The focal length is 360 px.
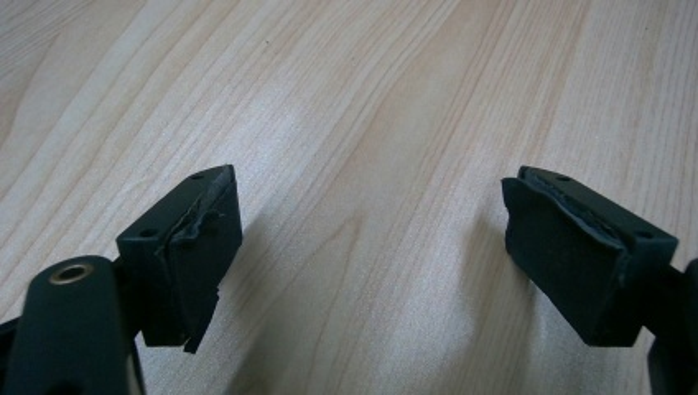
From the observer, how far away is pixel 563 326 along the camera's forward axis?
0.302ft

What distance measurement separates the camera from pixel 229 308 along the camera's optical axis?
9.3 centimetres

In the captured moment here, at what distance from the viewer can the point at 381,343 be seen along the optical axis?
0.296 ft

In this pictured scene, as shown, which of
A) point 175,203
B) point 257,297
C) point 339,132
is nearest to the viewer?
point 175,203

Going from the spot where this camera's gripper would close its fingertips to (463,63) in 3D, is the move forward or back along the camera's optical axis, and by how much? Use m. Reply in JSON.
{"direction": "forward", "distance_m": 0.021}

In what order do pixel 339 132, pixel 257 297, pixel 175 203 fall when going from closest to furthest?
pixel 175 203
pixel 257 297
pixel 339 132

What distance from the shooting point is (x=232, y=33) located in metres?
0.135

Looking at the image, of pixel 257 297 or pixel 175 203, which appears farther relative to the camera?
pixel 257 297

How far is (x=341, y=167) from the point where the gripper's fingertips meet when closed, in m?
0.009

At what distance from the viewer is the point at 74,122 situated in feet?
0.387

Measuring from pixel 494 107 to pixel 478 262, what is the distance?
5.5 cm

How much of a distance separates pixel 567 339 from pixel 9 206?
161 millimetres

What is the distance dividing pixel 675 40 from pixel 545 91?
6.1 cm

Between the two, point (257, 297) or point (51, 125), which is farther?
point (51, 125)

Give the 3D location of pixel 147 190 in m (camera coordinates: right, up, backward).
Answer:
(-0.061, 0.002, -0.108)

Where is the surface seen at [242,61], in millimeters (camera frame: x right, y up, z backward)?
(-39, 49, -129)

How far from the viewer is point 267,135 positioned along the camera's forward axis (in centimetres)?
11.6

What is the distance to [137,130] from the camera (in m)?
0.117

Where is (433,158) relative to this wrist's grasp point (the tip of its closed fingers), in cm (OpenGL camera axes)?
(2.2, 0.8, -0.5)

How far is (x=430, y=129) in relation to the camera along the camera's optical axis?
117mm

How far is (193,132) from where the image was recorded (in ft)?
0.382

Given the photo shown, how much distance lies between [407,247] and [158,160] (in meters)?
0.081

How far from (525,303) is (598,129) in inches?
2.62

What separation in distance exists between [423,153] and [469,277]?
4.0 cm

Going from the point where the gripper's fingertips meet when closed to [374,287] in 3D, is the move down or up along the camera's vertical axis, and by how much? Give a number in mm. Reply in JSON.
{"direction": "down", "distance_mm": 29}

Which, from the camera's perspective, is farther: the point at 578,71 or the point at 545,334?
the point at 578,71

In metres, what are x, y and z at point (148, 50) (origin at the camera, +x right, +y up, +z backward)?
(-0.074, 0.055, -0.131)
